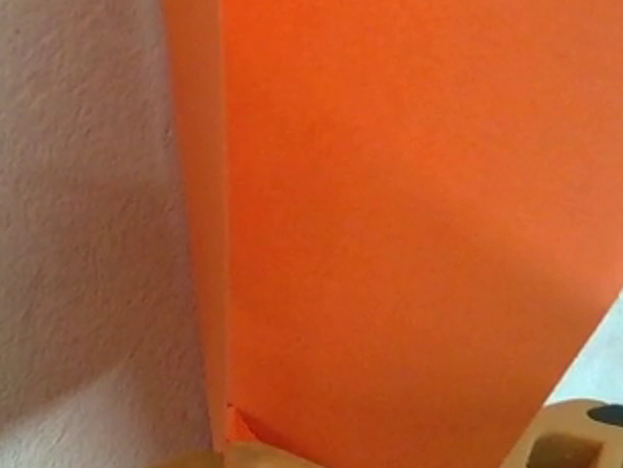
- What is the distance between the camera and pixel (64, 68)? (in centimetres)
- 9 centimetres
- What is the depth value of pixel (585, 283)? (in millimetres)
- 106 millimetres
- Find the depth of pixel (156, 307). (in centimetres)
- 11 centimetres
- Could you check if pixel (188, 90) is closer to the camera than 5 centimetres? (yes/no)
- No
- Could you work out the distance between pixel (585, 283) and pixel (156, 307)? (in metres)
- 0.06 metres
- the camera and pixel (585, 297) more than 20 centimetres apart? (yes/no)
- No
